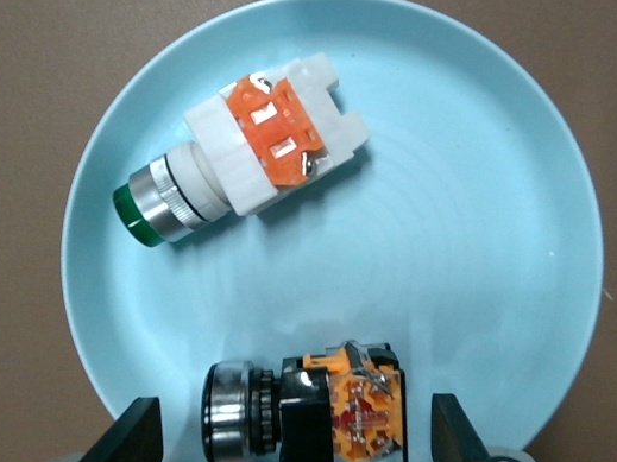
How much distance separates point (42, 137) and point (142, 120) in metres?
0.042

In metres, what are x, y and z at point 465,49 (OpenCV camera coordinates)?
(0.053, -0.061, 0.152)

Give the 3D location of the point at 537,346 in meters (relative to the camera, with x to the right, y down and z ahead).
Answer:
(0.084, 0.042, 0.164)

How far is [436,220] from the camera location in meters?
0.165

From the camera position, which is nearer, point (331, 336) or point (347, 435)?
point (347, 435)

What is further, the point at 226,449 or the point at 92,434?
the point at 92,434

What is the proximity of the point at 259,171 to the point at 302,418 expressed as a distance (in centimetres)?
7.9

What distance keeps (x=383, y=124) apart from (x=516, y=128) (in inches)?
1.82

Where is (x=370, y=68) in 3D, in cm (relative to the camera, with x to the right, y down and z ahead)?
(2.2, -5.7, 16.0)

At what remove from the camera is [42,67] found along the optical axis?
6.68 inches

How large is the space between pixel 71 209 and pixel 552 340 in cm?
17.5

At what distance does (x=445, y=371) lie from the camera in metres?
0.169

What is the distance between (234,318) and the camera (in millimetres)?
171

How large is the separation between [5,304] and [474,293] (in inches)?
6.87

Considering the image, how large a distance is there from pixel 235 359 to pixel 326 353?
3.4cm

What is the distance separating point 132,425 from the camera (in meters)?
0.132

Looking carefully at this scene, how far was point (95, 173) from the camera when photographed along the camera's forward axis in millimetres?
161

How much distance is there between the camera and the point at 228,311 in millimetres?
171

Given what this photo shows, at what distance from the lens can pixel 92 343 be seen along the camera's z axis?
0.169 m

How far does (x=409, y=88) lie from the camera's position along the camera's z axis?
0.161 metres

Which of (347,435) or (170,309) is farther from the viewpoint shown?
(170,309)
